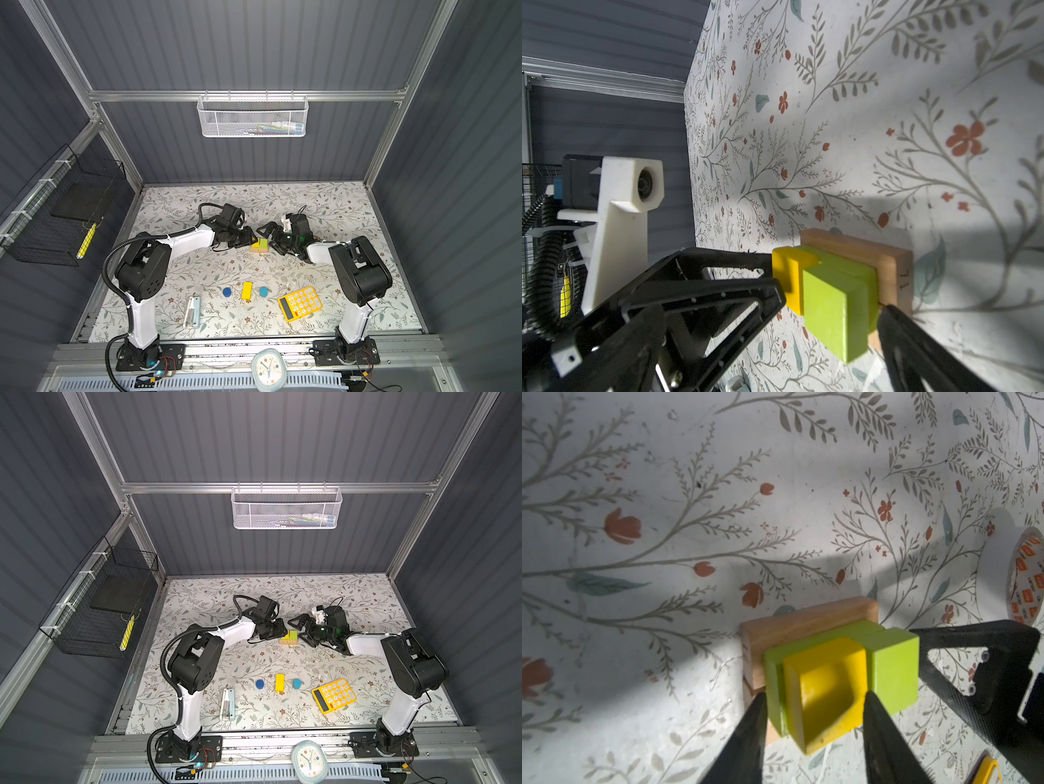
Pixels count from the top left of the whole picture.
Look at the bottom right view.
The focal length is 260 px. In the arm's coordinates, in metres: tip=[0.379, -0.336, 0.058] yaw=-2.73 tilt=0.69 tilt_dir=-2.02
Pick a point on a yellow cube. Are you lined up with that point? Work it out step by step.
Yellow cube: pixel (825, 688)
Spot straight below the gripper: (812, 710)
Error right in the image ≈ 0.003 m
Error up in the image ≈ 0.007 m
Image right, in the arm's axes = (cos(yaw), sin(yaw)) = (cos(-2.73), sin(-2.73)) = (-0.916, -0.400)
Image up, in the arm's axes = (-sin(yaw), cos(yaw)) = (0.400, -0.916)
Move = error right * image right + error up * image up = 0.003 * (-0.916, -0.400) + 0.007 * (0.400, -0.916) = (0.000, -0.008) m
Target = tip + move = (0.379, -0.336) + (0.000, -0.008) = (0.379, -0.344) m
Length of the move = sqrt(0.000^2 + (-0.008)^2) = 0.008 m
Lined up (within 0.02 m)? 0.008 < 0.02, so yes
